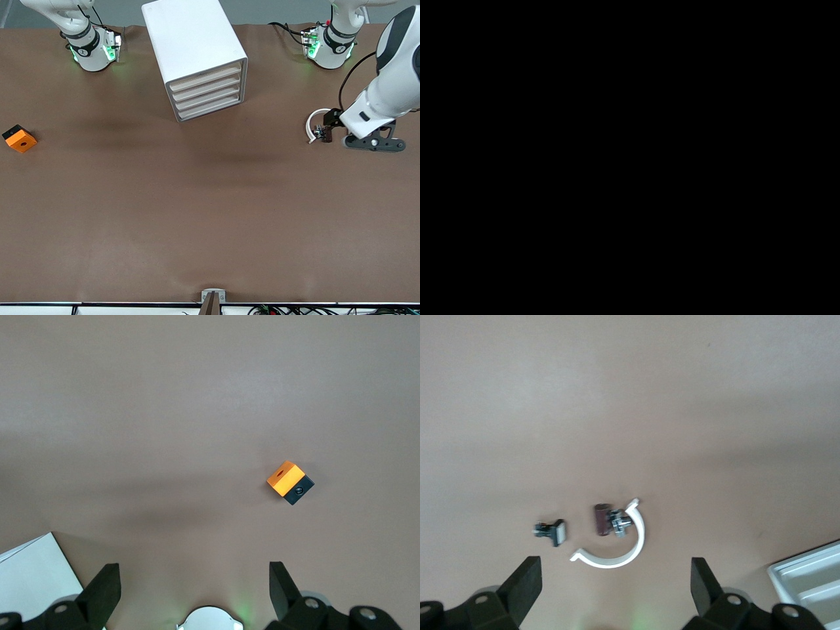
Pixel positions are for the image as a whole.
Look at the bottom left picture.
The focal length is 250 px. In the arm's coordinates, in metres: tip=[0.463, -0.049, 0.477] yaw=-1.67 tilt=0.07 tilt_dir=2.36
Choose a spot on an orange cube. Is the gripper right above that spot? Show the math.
Orange cube: pixel (290, 481)
Where the gripper would land: (213, 465)
Error right in the image ≈ 0.171 m
Error up in the image ≈ -0.026 m
Image right, in the arm's axes = (cos(yaw), sin(yaw)) = (cos(-1.67), sin(-1.67)) = (-0.099, -0.995)
Image up, in the arm's axes = (-sin(yaw), cos(yaw)) = (0.995, -0.099)
Move = error right × image right + error up × image up = 0.171 × (-0.099, -0.995) + (-0.026) × (0.995, -0.099) = (-0.043, -0.168) m
New position = tip + move = (0.463, -0.049) + (-0.043, -0.168) = (0.420, -0.217) m
Length of the move = √((-0.043)² + (-0.168)²) = 0.173 m
Lined up (within 0.02 m)? 0.173 ≥ 0.02, so no
